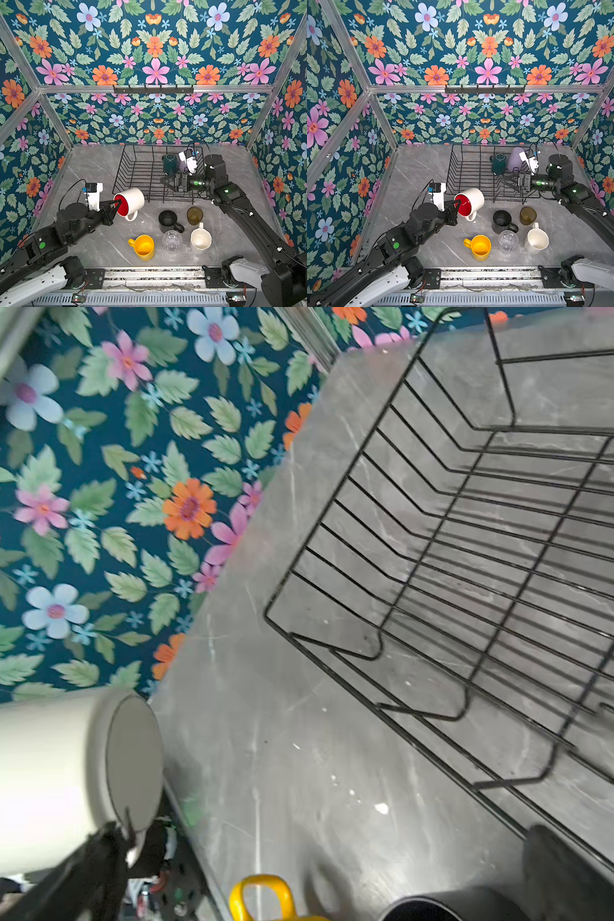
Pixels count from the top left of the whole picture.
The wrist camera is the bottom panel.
What is the projected distance from the fingertips to the dish rack near <495, 549> along the approach direction? [cm]

31.1 centimetres

Where does the dish rack near <495, 549> sit laterally compared with the fingertips? [cm]

Right 17.4 centimetres

